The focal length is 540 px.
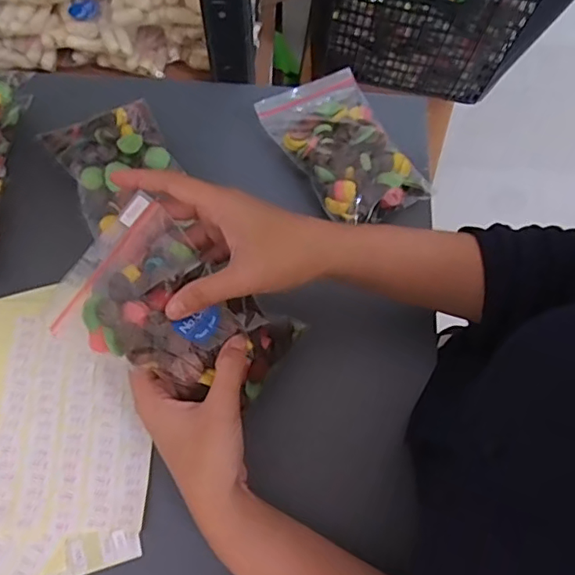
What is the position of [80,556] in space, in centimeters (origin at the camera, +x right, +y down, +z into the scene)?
(-13.6, 17.8, 36.0)

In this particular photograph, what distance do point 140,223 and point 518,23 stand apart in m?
0.755

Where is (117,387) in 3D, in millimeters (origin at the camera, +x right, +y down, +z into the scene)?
(-125, 74, 402)

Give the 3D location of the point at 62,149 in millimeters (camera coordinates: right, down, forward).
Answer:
(-182, -112, 445)

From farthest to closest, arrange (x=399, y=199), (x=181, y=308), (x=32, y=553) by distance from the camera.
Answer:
(x=399, y=199) > (x=32, y=553) > (x=181, y=308)

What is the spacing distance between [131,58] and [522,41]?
65.2cm

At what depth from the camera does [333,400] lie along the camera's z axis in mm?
411

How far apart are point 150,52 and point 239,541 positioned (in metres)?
0.441

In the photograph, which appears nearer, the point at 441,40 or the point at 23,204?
the point at 23,204

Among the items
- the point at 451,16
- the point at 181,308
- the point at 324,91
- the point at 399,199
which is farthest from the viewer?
the point at 451,16

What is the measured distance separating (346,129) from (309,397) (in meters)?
0.224

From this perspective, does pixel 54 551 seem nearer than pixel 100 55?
Yes

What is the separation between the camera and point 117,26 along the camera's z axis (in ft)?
1.647

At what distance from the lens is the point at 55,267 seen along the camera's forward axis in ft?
1.432

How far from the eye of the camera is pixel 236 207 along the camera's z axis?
1.049 feet

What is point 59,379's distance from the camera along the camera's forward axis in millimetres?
400

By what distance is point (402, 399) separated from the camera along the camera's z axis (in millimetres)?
406

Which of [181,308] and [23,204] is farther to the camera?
[23,204]

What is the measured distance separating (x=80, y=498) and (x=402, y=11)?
31.73 inches

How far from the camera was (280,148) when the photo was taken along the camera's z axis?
18.14 inches

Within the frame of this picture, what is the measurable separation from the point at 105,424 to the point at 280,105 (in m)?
0.295

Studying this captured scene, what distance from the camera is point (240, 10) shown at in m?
0.457

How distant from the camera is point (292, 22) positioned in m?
1.412
